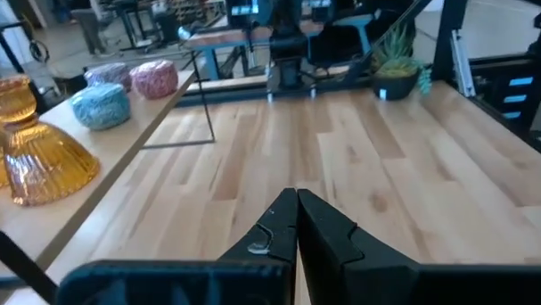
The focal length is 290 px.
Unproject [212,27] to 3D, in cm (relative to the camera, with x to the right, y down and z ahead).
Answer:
(-40.2, -86.8, 200.9)

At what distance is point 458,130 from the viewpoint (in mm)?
507

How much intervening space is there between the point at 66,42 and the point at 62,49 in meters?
0.121

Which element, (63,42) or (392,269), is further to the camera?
(63,42)

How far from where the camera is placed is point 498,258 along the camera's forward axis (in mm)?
295

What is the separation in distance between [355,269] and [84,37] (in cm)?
545.6

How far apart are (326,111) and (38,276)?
22.13 inches

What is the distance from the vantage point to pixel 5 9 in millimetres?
3384

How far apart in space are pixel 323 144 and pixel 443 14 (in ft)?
1.366

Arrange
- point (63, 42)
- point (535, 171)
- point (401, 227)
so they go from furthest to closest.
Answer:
point (63, 42), point (535, 171), point (401, 227)

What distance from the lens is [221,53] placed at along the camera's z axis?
2.000 m

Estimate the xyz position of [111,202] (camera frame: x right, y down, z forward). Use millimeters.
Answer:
(-257, 82, 463)

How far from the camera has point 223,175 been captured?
488mm

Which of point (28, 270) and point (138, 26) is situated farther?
point (138, 26)

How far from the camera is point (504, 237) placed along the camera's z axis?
1.032ft

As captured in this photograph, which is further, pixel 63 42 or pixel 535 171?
pixel 63 42

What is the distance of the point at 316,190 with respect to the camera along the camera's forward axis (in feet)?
1.390

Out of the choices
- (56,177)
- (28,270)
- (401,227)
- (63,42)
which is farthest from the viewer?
(63,42)

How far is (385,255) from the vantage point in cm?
6.0

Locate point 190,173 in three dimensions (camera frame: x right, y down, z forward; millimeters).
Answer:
(-140, 37, 504)

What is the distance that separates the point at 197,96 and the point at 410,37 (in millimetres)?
533

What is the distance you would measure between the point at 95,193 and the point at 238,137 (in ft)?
1.206

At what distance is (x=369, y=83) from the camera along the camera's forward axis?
0.715 m
